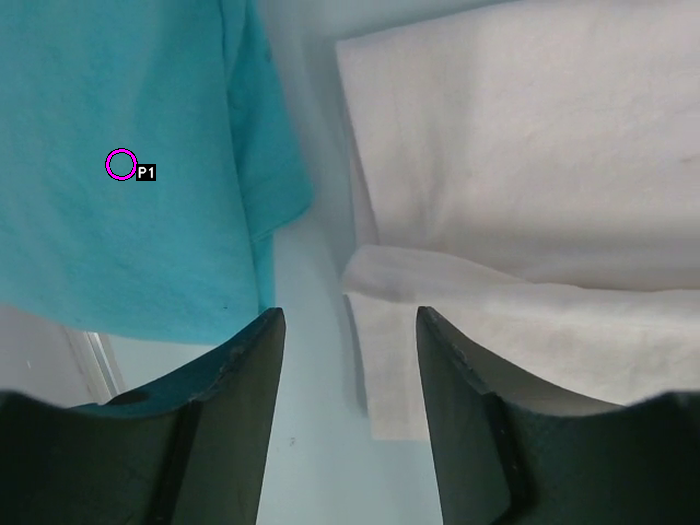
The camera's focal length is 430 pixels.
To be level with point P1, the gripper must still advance 63 mm.
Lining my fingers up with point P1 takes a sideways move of 95 mm to the left.
